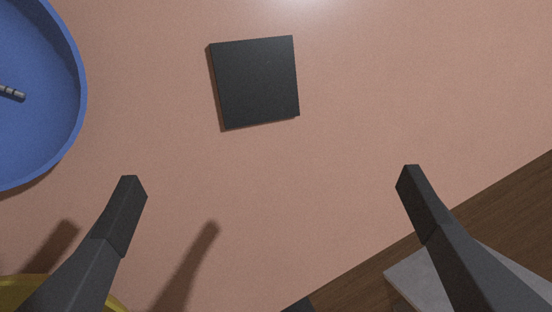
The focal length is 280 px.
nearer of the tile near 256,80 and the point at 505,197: tile near 256,80
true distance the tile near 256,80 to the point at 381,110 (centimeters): 11.4
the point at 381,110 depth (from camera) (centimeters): 23.7
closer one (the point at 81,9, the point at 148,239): point at 81,9
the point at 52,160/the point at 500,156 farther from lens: point at 500,156
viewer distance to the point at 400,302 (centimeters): 154.9
